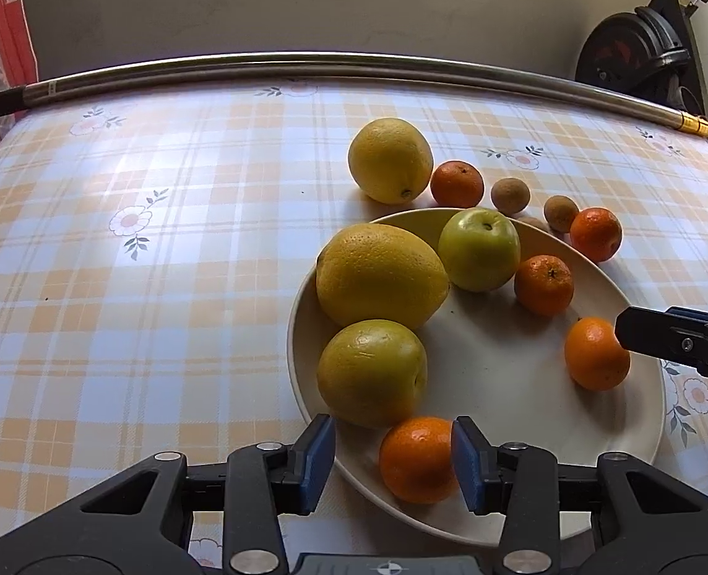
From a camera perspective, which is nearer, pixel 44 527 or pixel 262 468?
pixel 44 527

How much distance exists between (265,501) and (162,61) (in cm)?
48.7

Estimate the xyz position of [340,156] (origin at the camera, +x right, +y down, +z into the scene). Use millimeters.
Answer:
(-12, -102, 355)

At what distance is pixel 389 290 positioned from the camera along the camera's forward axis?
0.205 metres

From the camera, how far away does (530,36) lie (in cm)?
134.1

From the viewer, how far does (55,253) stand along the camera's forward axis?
26.6 cm

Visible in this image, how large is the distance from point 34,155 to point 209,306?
0.894 ft

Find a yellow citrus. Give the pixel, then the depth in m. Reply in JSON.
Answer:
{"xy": [390, 162], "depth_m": 0.284}

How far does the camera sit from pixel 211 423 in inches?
8.03

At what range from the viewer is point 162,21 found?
1180mm

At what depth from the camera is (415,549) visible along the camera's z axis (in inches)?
6.66

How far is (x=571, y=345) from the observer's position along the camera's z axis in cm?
21.9

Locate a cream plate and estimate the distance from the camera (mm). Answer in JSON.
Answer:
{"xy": [513, 393], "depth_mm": 222}

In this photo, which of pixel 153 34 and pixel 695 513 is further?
pixel 153 34

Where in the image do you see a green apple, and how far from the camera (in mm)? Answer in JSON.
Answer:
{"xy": [479, 249], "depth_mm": 240}

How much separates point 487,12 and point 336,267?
145.5 centimetres

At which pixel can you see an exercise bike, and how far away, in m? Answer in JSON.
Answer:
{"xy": [647, 52], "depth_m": 0.987}

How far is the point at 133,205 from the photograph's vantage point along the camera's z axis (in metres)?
0.301

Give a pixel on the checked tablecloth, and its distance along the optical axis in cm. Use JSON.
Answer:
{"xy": [122, 269], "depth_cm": 26.2}

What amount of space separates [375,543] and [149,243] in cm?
22.1

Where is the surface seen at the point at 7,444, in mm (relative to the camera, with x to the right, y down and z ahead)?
(-181, 76, 179)

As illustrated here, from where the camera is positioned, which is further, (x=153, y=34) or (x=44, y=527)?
(x=153, y=34)

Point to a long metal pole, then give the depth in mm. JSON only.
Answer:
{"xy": [307, 68], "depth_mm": 447}
